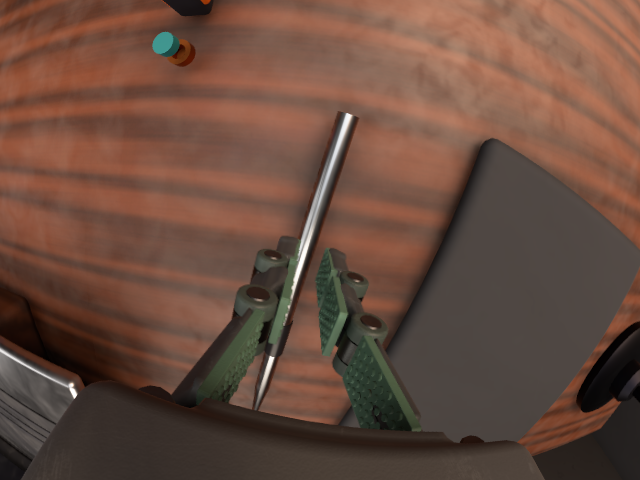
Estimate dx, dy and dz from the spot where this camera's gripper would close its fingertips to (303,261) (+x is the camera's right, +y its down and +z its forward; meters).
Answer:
(-0.006, -0.003, 0.061)

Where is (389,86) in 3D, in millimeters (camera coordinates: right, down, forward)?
(54, -120, 208)

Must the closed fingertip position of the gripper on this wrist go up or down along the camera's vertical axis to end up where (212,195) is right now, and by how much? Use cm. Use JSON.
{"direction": "up", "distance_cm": 5.6}

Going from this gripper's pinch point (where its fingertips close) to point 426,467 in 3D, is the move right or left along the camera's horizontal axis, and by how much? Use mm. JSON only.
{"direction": "right", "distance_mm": 25}

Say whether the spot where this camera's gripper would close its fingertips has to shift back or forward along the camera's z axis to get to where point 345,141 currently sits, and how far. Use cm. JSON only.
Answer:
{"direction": "forward", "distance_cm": 2.8}

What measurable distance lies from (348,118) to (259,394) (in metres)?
0.28

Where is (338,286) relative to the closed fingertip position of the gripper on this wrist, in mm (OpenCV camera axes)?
(15, 2, -31)

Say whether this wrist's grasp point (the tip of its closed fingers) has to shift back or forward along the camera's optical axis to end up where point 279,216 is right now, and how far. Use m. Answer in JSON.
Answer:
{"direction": "forward", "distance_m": 0.073}

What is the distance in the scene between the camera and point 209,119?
0.21 meters

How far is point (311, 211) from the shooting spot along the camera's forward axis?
0.709ft

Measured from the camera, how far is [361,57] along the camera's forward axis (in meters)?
0.20

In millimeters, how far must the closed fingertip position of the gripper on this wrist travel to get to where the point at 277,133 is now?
117

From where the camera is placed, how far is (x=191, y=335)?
0.28 metres

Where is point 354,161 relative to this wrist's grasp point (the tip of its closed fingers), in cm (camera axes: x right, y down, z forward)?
(3.4, -8.1, 5.9)

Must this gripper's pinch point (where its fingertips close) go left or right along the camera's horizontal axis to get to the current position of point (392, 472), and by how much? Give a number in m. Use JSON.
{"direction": "right", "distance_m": 0.018}

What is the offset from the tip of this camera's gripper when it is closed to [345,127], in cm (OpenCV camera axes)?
(2.4, -9.6, 2.3)

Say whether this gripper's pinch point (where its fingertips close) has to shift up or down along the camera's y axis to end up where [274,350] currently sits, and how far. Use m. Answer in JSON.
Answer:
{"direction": "down", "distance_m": 0.083}

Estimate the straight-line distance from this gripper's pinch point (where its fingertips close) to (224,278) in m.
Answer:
0.12
